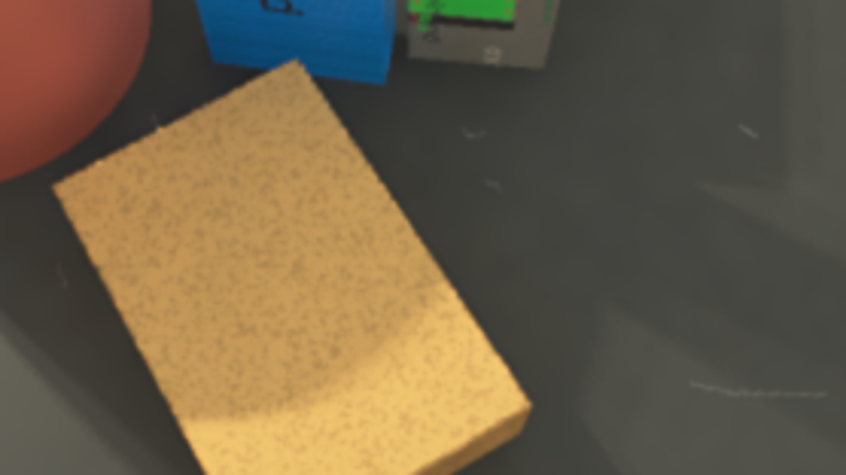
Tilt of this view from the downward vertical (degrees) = 23
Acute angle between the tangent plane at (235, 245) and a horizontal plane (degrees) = 0
